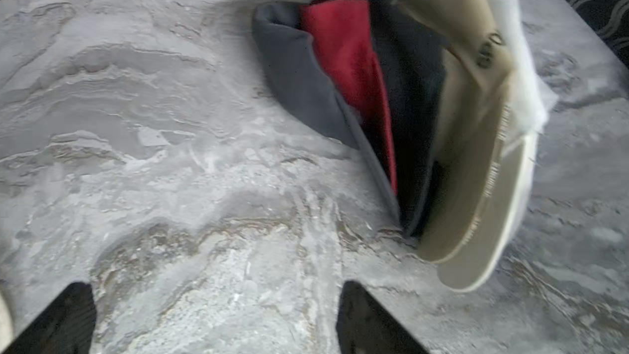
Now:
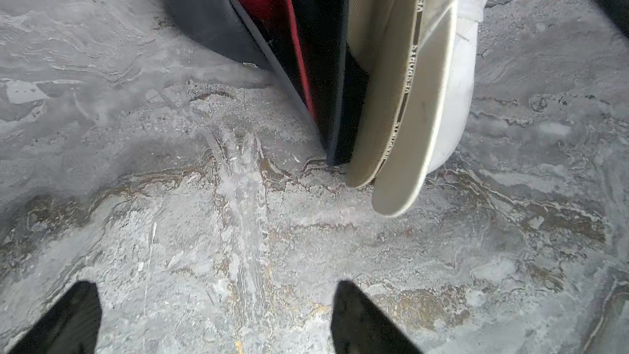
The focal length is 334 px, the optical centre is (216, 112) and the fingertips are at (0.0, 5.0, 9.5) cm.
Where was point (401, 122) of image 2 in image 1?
[481, 219]
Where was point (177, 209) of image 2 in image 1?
[267, 253]
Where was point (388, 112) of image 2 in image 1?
[468, 208]
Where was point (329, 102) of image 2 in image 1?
[410, 186]
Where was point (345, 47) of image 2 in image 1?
[433, 150]
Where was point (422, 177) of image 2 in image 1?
[492, 264]
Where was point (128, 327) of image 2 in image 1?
[224, 347]
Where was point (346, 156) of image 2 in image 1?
[419, 232]
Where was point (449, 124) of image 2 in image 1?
[515, 223]
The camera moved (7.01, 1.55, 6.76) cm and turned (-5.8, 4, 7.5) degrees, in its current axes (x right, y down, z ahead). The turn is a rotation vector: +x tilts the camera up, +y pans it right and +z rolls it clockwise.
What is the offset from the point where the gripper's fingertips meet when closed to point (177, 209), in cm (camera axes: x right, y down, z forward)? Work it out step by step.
Same point in image 1: (267, 253)
Lens distortion: small
Without the rotation = (267, 253) rotated by (5.8, -4, -7.5) degrees = (257, 208)
Disparity in x = 257 - 177 = 80 px
Pixels from centre = 257 - 216 = 41 px
Depth = (focal length * move right - pixels from centre * move ahead) / disparity = (334 * 7.01 - 41 * 6.76) / 80 = (2341.34 - 277.16) / 80 = 2064.18 / 80 = 25.8 cm
Right of the camera: about -3.0 cm
Down from the camera: about 7.0 cm
From the fingertips = (right, down, depth) - fingertips = (-3.0, 7.0, 25.8) - (0.0, 5.0, 9.5) = (-3.0, 2.0, 16.3) cm
Would the fingertips close on that exact spot? no
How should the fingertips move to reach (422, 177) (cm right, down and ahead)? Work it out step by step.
Same point in image 1: (492, 264)
Lens distortion: small
Without the rotation = (492, 264) rotated by (5.8, -4, -7.5) degrees = (460, 186)
Disparity in x = 460 - 422 = 38 px
Pixels from centre = 460 - 216 = 244 px
Depth = (focal length * move right - pixels from centre * move ahead) / disparity = (334 * 7.01 - 244 * 6.76) / 38 = (2341.34 - 1649.44) / 38 = 691.9 / 38 = 18.2 cm
Right of the camera: about 11.3 cm
Down from the camera: about 3.3 cm
From the fingertips = (right, down, depth) - fingertips = (11.3, 3.3, 18.2) - (0.0, 5.0, 9.5) = (11.3, -1.7, 8.7) cm
Would the fingertips close on that exact spot? no
